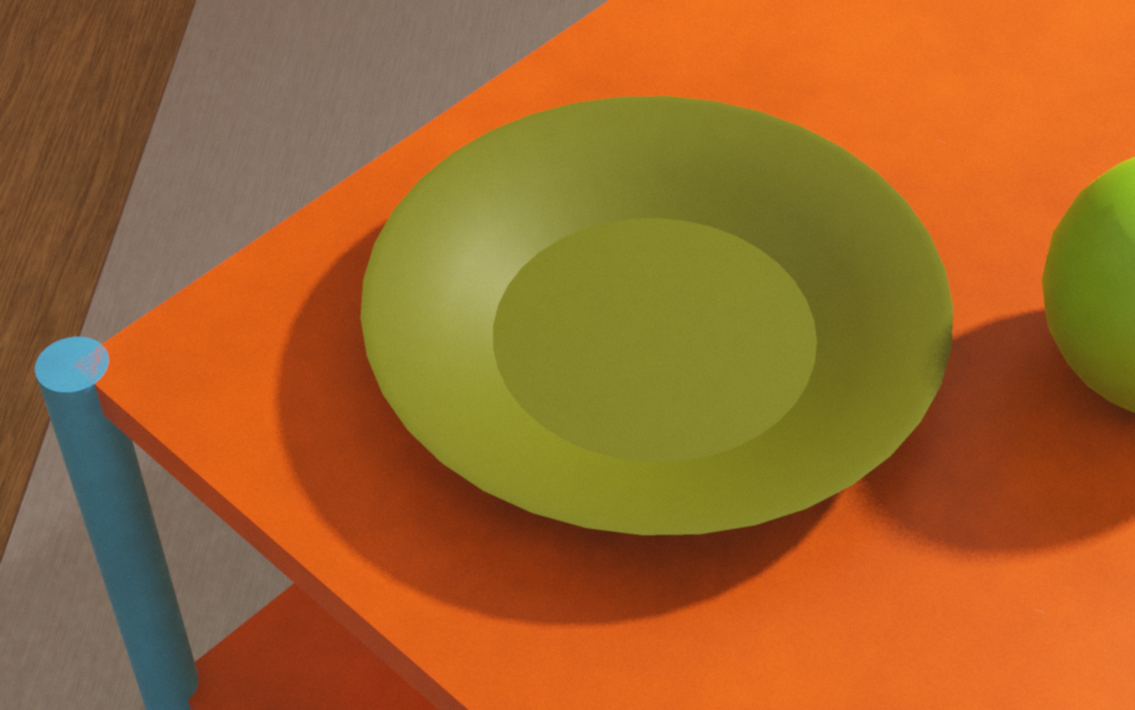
Find the depth of the plate at x=657, y=315.
Answer: 21.0 in
How much further away from here is the spot at x=141, y=591 than the spot at x=382, y=379?
Answer: 3.8 in
If you measured straight from the plate at x=657, y=315 to the spot at x=730, y=595 with a ruler, what would you get?
Answer: 3.5 in
What's the straight distance from the spot at x=126, y=59 over to the spot at x=743, y=229?
Answer: 66.7 in
Does the spot at x=126, y=59 lie farther from the camera than the spot at x=664, y=30?
Answer: Yes
